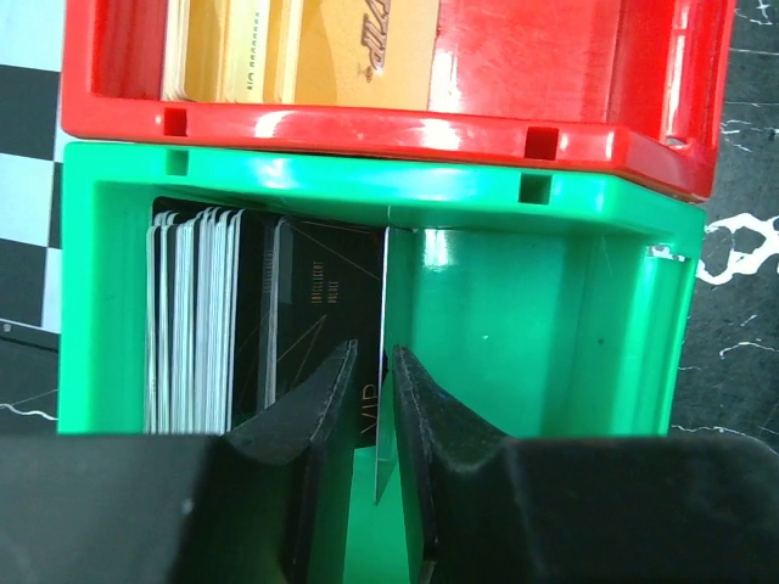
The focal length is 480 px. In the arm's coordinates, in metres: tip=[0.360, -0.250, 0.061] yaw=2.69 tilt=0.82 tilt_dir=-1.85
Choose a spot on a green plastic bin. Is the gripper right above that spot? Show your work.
Green plastic bin: pixel (531, 295)
Where the gripper would land: (391, 337)
Offset right in the picture ≈ 0.052 m
Offset up in the picture ≈ 0.016 m
Picture right, in the arm's axes = (cos(yaw), sin(yaw)) = (cos(2.69), sin(2.69)) = (-0.900, 0.436)
Picture up, in the arm's axes = (-sin(yaw), cos(yaw)) = (-0.436, -0.900)
Move = offset right × picture right + offset up × picture up = 0.052 × (-0.900, 0.436) + 0.016 × (-0.436, -0.900) = (-0.054, 0.008) m
Target = tip + move = (0.360, -0.250) + (-0.054, 0.008) = (0.306, -0.242) m
Length of the move = √((-0.054)² + 0.008²) = 0.055 m
Lined up (within 0.02 m)? 0.055 ≥ 0.02, so no
